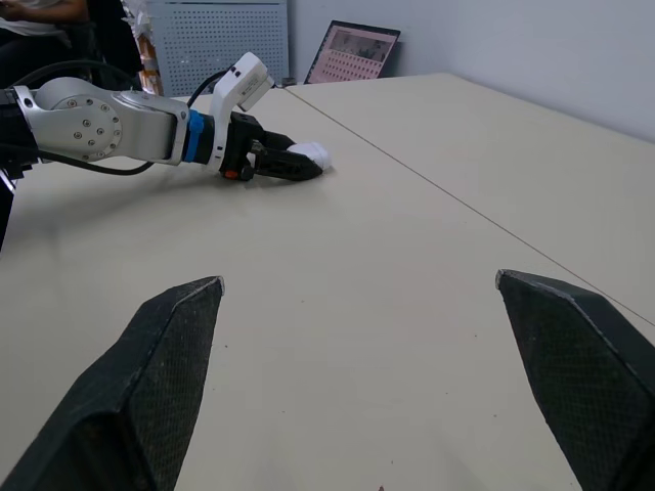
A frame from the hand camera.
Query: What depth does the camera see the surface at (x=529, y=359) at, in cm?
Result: 8.9
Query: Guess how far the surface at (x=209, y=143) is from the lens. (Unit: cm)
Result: 37.8
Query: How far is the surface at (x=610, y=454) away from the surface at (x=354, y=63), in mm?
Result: 1149
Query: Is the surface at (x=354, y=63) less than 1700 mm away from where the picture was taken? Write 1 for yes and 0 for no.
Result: 1
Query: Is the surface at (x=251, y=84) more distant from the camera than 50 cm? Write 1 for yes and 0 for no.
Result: 0
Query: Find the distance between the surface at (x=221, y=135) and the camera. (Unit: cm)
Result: 37.6
